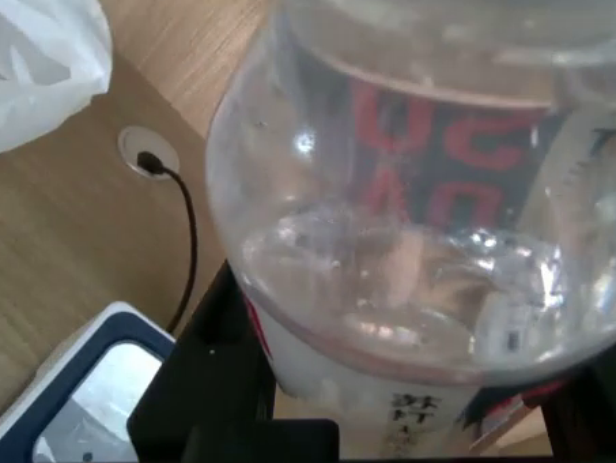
Operator: So how far away from us is the spot at column 148, row 194 in this picture in cm? Answer in JSON.
Robot: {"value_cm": 38}
Operator: So how far away from us is the spot at column 117, row 233 in this picture in cm? Answer in JSON.
Robot: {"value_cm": 34}
Operator: So how far away from us is the spot at column 63, row 288 in this picture in cm? Answer in JSON.
Robot: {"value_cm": 29}
Operator: So how far away from us is the spot at column 142, row 81 in this picture in cm? Answer in JSON.
Robot: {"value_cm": 46}
Operator: So how far away from us is the spot at column 163, row 297 in this picture in cm? Answer in JSON.
Robot: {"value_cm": 34}
Operator: So how far away from us is the spot at column 159, row 91 in this picture in cm? Answer in JSON.
Robot: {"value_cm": 47}
Operator: depth from camera for the spot at column 104, row 371
I need it in cm. Answer in JSON.
Robot: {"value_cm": 21}
